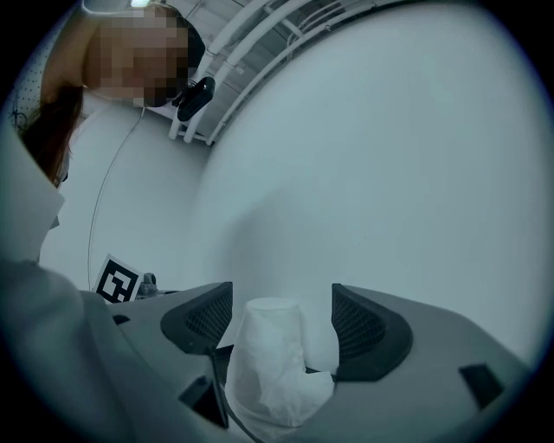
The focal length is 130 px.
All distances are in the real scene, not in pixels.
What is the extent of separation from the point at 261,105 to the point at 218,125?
0.728 metres

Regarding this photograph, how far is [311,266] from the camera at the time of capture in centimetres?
16.9

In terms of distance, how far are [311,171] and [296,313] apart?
22.1 cm

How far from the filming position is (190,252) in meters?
0.710

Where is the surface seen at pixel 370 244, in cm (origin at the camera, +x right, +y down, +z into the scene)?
(10.3, 2.6, 12.5)

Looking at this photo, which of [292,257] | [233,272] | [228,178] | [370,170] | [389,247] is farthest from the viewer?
[228,178]

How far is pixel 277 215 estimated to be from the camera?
0.242m

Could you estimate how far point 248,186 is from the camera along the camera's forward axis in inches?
14.27

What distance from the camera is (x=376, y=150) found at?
0.455ft

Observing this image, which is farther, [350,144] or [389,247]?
[350,144]

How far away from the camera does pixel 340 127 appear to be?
187 millimetres

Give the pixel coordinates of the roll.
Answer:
(274, 363)

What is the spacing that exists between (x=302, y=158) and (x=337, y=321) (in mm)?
249

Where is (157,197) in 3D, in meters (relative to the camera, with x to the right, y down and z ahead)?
(-1.004, -0.194, 0.871)

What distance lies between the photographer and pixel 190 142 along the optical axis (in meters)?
1.223

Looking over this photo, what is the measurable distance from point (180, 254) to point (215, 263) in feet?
2.509

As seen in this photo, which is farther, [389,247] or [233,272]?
[233,272]

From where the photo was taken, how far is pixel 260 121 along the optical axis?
0.473m
